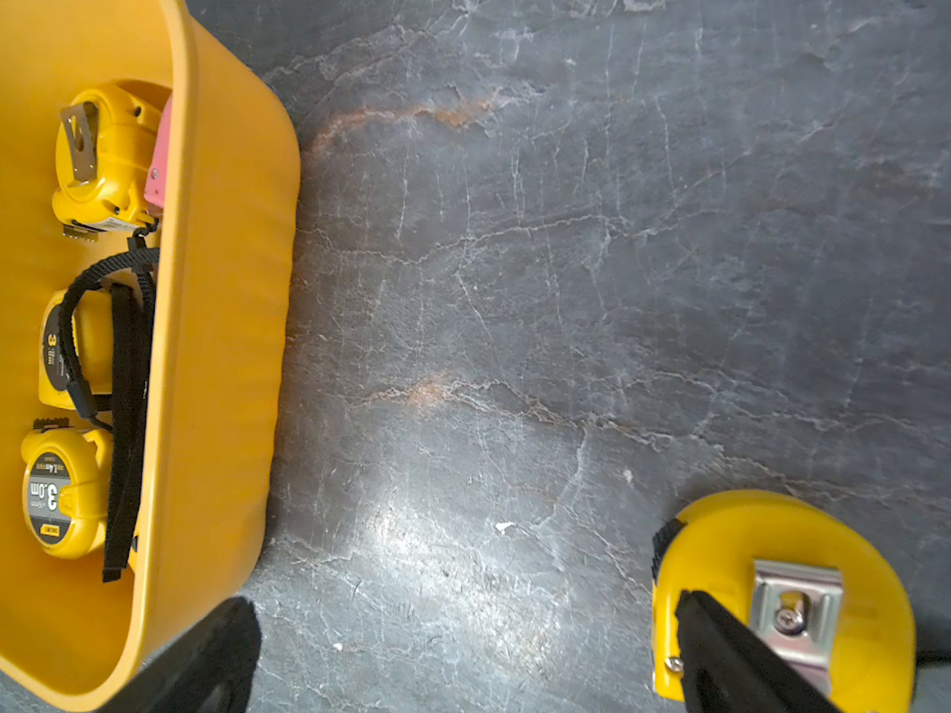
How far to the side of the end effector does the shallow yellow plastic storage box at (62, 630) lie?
0.169 metres left

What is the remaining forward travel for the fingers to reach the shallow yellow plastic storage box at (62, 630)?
Around 0.058 metres

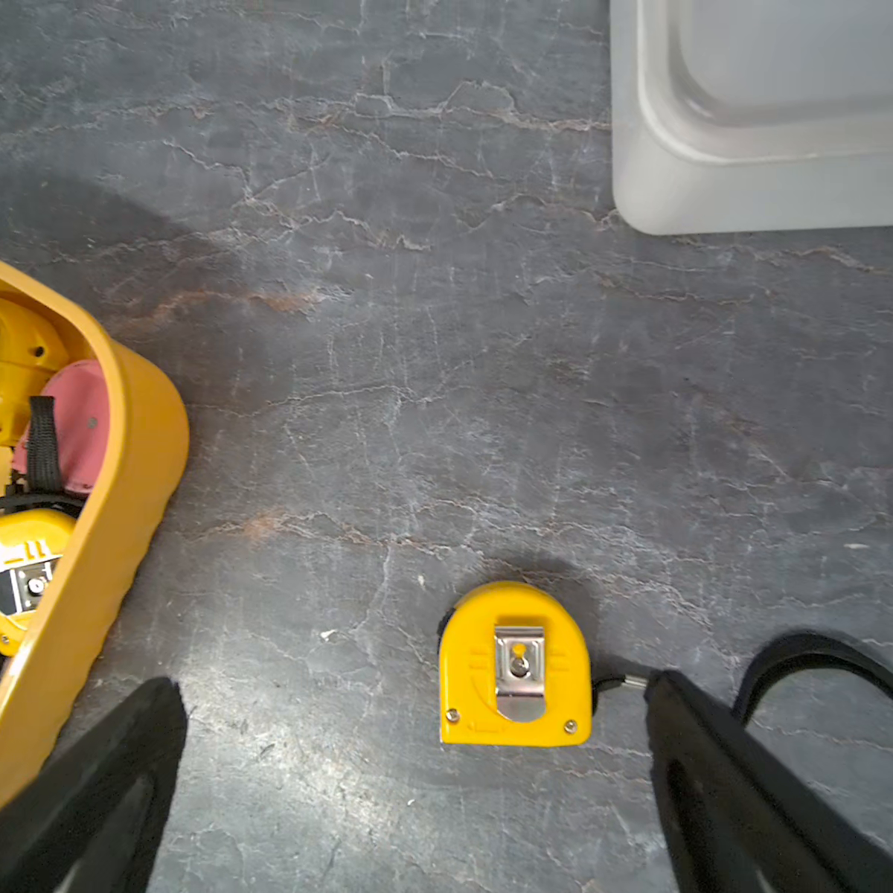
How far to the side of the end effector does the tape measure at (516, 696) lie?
0.039 metres right

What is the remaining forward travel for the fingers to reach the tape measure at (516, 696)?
Around 0.065 metres

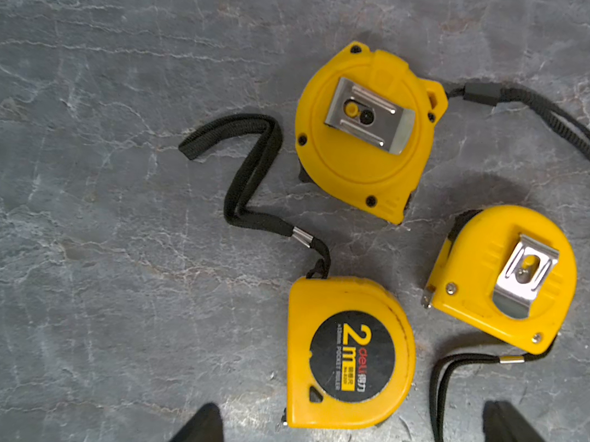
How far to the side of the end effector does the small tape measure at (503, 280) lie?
0.066 metres right

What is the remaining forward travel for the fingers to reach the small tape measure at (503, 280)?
Around 0.066 metres

